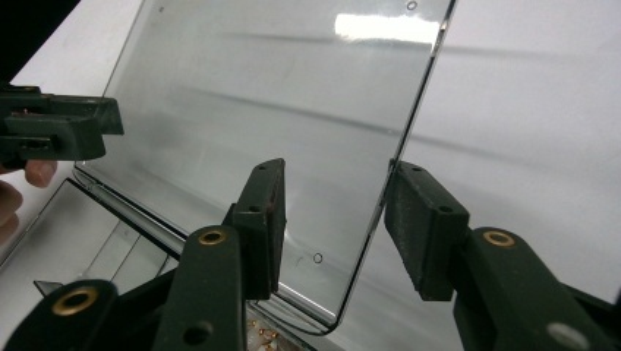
<question>Report the depth value at the spot at pixel <589, 157>. Roughly is fine. Say it as you would aloud.</question>
<answer>thirteen centimetres</answer>
<question>Based on this photo, what's the distance between the spot at pixel <589, 157> and the spot at pixel <368, 321>? Roughly is fine. Say it as you would aloud.</question>
<answer>eleven centimetres</answer>
<question>Compared to the spot at pixel <368, 321>, how much farther from the lens is the spot at pixel <548, 37>? Roughly is fine. Say it as you would aloud.</question>
<answer>three centimetres</answer>
